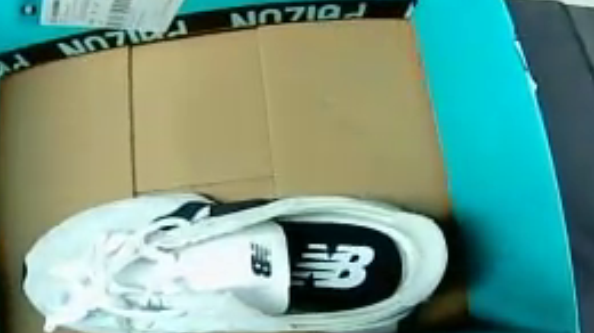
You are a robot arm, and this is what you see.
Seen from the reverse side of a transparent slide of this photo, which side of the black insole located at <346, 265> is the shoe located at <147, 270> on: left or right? right
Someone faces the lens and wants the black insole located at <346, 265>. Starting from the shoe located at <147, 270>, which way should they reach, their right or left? left
